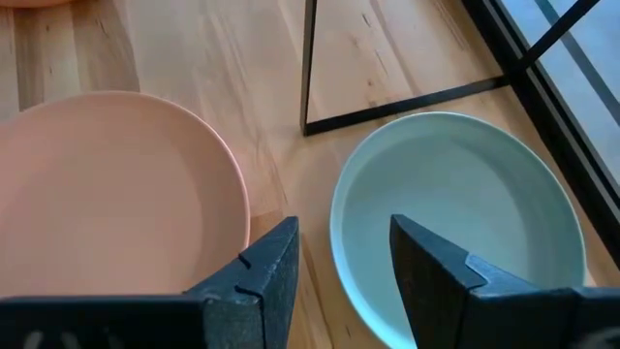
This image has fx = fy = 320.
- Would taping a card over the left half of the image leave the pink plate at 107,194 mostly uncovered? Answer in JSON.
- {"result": "no"}
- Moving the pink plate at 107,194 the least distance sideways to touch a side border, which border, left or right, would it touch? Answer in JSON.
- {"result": "left"}
